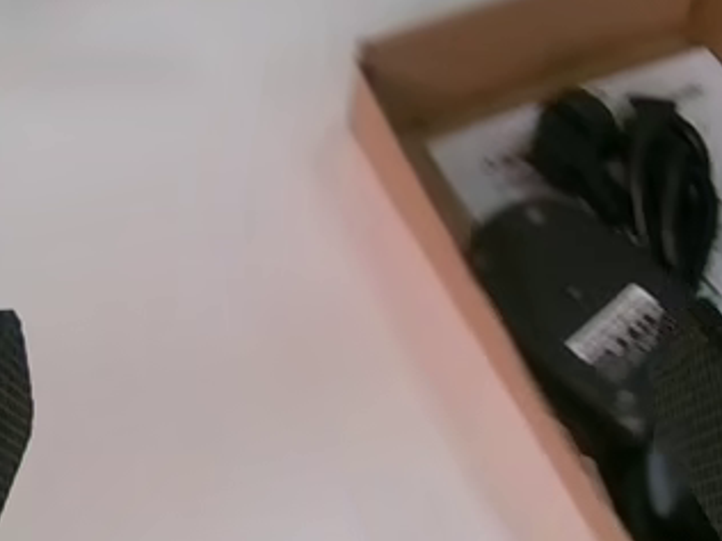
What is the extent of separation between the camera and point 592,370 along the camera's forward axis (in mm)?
350

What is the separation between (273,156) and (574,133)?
5.20 inches

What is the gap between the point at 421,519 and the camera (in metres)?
0.367

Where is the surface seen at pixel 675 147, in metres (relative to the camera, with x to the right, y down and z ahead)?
(0.123, -0.049, 0.406)

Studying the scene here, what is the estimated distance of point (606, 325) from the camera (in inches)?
14.10

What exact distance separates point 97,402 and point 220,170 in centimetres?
12.4

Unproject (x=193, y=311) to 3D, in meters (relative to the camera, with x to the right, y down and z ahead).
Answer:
(-0.069, 0.017, 0.403)

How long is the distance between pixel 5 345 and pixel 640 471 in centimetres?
25.6

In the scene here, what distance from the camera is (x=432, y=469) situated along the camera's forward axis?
378 millimetres

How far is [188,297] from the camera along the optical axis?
40.7 centimetres

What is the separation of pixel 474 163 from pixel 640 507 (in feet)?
0.584

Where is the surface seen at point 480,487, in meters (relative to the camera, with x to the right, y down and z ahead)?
(0.044, 0.081, 0.376)

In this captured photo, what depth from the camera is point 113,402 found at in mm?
377

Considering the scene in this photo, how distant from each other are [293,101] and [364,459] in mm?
181

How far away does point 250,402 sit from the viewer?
0.384 m

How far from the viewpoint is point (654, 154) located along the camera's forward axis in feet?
1.324

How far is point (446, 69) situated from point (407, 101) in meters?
0.021

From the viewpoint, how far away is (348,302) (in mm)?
414
